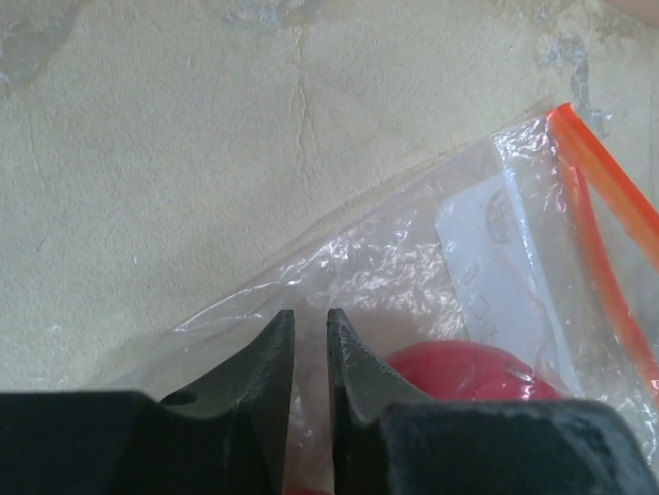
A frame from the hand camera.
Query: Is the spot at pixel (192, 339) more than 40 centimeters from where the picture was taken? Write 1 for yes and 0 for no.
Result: 0
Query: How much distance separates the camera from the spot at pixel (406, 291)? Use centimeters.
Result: 18.3 centimeters
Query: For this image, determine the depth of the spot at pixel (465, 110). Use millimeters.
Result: 190 millimeters
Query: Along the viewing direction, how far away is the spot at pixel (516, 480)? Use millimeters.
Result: 29 millimeters
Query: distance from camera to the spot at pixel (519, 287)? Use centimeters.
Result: 20.3 centimeters
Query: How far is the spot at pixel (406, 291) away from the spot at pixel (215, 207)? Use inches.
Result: 3.5 inches
